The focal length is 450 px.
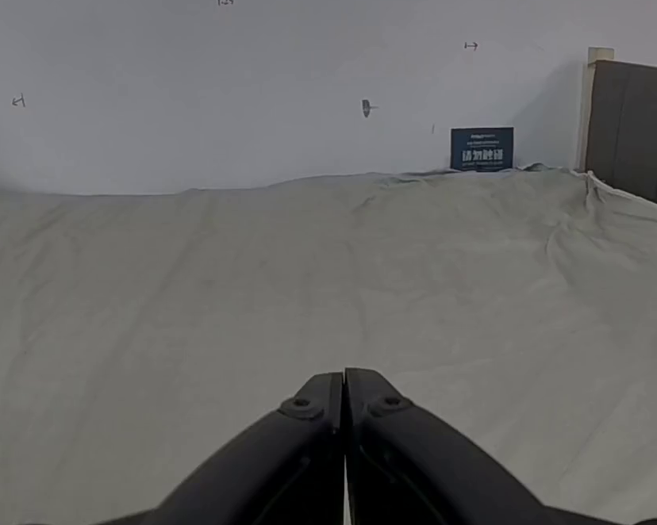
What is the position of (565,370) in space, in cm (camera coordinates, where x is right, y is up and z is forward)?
(25.6, -12.8, 44.8)

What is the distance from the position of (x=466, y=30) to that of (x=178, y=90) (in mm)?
744

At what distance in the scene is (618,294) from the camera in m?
0.547

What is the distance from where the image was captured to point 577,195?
0.867 metres

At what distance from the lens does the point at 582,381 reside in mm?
430

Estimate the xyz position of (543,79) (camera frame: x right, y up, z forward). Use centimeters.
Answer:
(57.5, 46.9, 103.4)

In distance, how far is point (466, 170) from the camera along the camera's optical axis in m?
1.149

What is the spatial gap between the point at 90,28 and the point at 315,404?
4.013 ft

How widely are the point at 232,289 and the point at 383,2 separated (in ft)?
2.530

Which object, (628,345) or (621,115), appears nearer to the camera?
(628,345)

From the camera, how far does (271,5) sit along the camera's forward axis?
0.948m

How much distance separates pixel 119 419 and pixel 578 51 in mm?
1279

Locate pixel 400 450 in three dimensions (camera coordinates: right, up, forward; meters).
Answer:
(0.013, -0.035, 0.078)

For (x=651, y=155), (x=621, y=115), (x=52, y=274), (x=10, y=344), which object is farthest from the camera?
(x=621, y=115)

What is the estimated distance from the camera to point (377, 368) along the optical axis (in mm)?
493

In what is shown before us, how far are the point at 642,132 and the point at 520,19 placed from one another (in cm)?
44.0

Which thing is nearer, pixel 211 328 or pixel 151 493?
pixel 151 493

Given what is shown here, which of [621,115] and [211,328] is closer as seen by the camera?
[211,328]

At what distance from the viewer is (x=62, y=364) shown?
49.4 centimetres

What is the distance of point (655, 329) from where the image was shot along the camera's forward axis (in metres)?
0.468

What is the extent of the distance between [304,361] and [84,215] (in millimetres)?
733

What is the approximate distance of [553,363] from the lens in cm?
46.2

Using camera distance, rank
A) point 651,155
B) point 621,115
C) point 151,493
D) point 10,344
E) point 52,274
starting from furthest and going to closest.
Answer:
point 621,115
point 651,155
point 52,274
point 10,344
point 151,493
